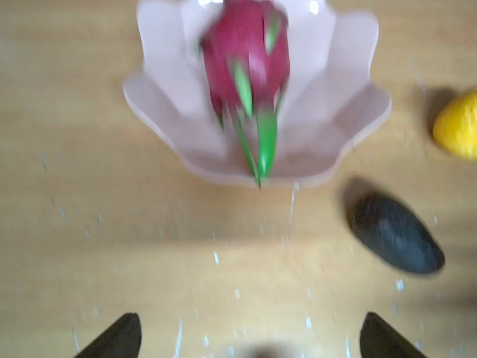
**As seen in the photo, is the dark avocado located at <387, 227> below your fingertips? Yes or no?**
no

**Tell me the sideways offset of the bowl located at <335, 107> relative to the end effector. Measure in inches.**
right 4 in

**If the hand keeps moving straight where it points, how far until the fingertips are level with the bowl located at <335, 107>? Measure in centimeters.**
18 cm

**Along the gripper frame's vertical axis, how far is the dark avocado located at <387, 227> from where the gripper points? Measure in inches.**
down 1 in

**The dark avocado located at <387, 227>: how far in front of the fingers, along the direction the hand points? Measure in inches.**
4 in

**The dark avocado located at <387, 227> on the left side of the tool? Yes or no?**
no

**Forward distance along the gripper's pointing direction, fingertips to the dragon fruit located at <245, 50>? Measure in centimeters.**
14 cm

